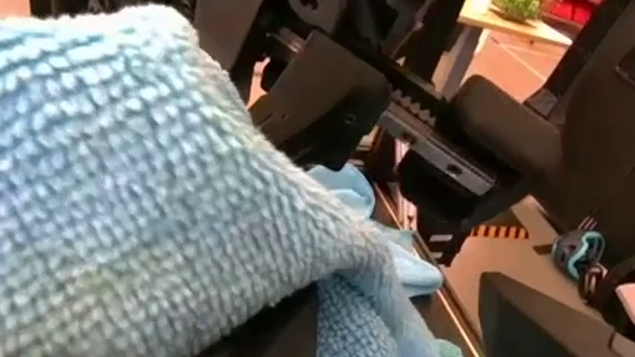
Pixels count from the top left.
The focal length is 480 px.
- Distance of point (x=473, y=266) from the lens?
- I'd estimate 195.1 centimetres.
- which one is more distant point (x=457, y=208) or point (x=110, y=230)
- The more distant is point (x=457, y=208).
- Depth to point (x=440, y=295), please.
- That's 54.8 centimetres.
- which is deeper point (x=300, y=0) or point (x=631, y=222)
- Point (x=631, y=222) is further away.
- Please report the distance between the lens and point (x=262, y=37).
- It's 15.9 centimetres away.
